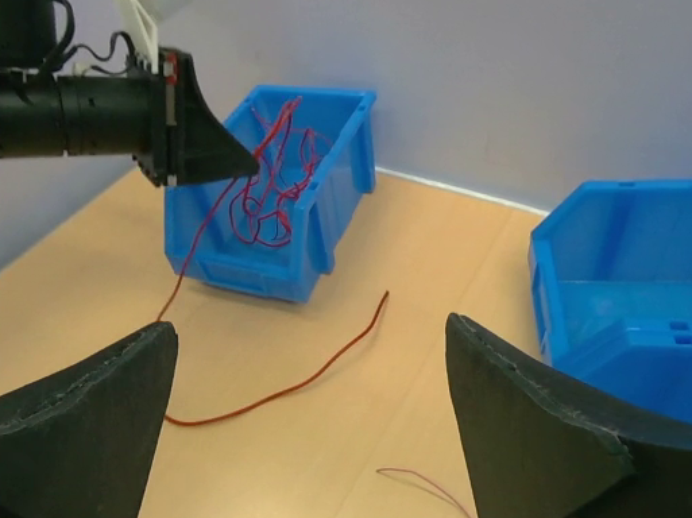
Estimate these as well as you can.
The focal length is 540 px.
Along the viewing direction, how far away is the spot at 328,436? [centimetres]
Close to 42.8 cm.
From the spot at 149,346, how far is the spot at 193,155? [centimetres]
~31.9 cm
Estimate the distance between the camera and the spot at 564,131. [centimetres]
Around 51.5 cm.
If I'm looking through this camera, how far away is the spot at 193,155? [centimetres]
The camera is 41.8 cm from the spot at 193,155.
